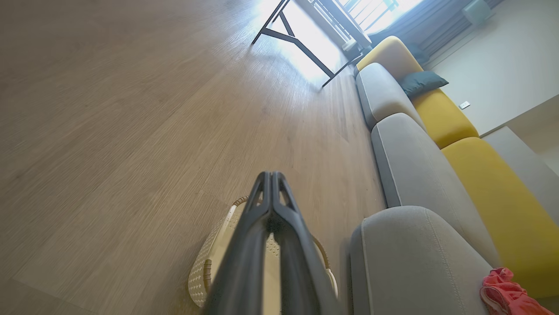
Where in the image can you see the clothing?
(506, 293)

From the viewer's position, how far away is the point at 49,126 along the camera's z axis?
441 millimetres

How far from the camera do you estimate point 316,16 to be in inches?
116.19

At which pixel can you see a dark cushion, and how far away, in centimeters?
(421, 82), 228.8 centimeters

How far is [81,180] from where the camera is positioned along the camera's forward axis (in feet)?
1.398

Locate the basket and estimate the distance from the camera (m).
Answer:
(209,266), 0.345 m

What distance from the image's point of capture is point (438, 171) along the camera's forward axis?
45.45 inches

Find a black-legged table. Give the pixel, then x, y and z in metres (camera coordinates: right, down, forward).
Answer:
(316, 60), at (0.291, -0.678, 1.598)

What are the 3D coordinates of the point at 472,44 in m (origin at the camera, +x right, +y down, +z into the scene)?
(2.421, -1.321, 2.529)

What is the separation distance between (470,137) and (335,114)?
1.132 m

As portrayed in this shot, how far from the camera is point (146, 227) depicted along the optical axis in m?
0.454

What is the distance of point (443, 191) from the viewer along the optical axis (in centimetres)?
102.6

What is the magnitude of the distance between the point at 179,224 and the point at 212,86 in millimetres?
558

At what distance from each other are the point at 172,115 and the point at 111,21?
1.360 feet

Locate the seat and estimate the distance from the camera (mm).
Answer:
(415,262), 570 mm

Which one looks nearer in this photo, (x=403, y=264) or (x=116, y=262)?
(x=116, y=262)

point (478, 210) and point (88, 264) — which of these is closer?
point (88, 264)

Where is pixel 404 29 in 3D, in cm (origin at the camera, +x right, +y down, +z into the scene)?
(176.3, -169.6, 290.6)

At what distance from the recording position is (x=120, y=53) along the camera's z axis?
2.166 feet

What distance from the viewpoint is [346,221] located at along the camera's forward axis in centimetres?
93.9

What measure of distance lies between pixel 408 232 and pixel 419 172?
2.287 ft

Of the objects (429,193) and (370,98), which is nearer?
(429,193)
